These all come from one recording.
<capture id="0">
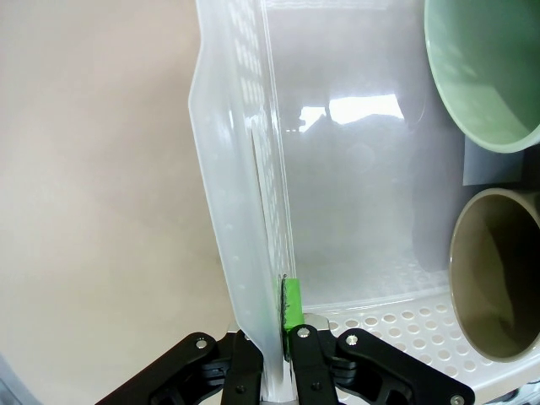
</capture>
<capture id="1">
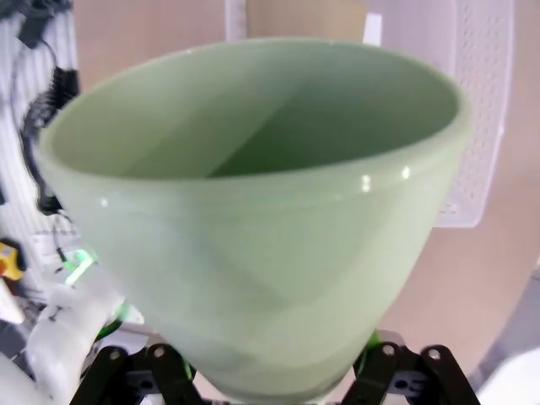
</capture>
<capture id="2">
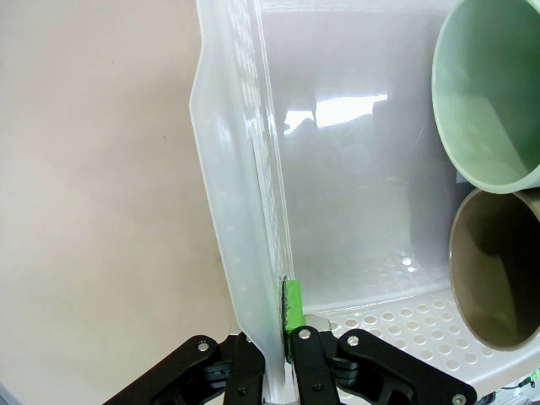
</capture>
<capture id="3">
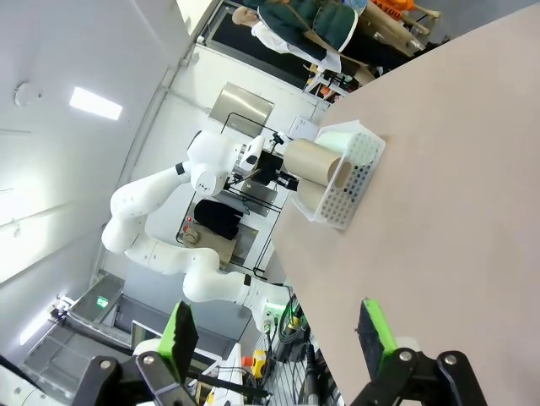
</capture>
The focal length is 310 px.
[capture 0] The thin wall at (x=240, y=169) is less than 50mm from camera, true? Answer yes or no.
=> No.
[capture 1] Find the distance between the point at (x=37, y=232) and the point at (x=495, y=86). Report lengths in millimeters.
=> The distance is about 792mm.
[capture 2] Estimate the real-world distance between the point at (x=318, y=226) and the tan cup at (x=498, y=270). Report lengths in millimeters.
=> roughly 132mm
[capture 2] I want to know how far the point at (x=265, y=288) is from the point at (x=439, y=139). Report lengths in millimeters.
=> That's roughly 153mm.
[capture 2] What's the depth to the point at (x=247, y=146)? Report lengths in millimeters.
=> Roughly 83mm from the viewpoint.
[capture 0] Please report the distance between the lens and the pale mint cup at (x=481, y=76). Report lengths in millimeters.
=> Its depth is about 132mm.
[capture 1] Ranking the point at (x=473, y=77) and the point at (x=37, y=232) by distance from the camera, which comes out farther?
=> The point at (x=37, y=232) is the more distant one.
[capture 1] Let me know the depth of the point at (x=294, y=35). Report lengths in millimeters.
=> 235mm from the camera.
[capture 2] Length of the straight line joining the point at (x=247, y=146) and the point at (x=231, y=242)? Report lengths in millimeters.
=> Estimated: 27mm.
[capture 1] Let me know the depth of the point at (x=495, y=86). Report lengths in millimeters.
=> It's 180mm away.
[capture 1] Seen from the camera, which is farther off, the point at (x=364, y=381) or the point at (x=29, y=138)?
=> I'd go with the point at (x=29, y=138).
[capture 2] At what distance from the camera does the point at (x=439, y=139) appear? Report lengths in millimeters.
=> About 173mm from the camera.
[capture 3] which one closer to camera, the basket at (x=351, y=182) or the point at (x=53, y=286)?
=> The basket at (x=351, y=182), by the look of it.
